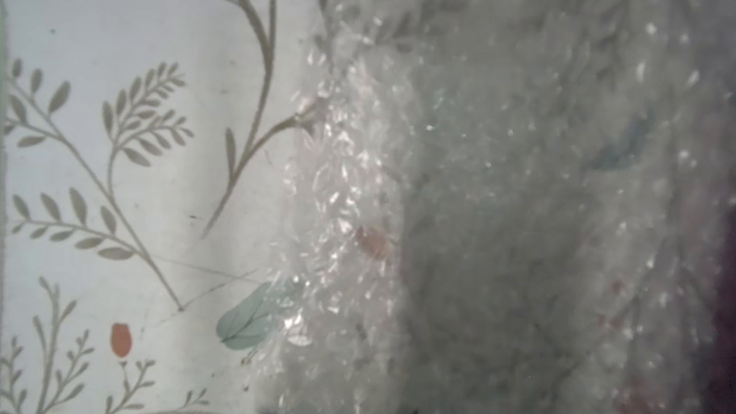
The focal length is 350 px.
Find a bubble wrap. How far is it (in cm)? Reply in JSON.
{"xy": [560, 91], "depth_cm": 9.4}
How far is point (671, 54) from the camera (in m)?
0.095
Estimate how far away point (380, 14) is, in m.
0.090
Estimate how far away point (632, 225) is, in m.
0.098
